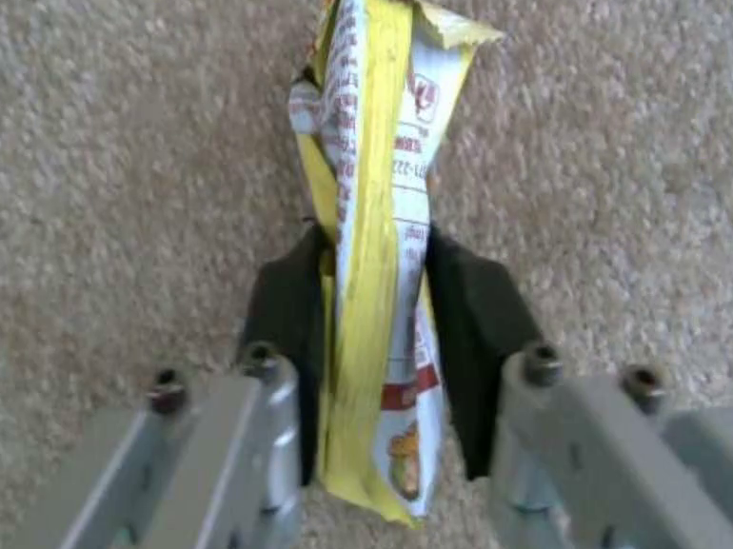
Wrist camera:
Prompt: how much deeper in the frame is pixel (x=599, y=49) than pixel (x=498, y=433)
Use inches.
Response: 2.1

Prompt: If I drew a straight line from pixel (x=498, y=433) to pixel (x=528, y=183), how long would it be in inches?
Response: 2.6

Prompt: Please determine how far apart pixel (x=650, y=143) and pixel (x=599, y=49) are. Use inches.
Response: 1.0

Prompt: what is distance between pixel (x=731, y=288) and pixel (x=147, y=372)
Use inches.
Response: 6.5

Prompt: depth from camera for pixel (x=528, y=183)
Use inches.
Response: 5.2

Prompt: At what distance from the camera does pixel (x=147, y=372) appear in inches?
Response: 4.7

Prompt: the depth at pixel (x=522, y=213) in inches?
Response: 5.2

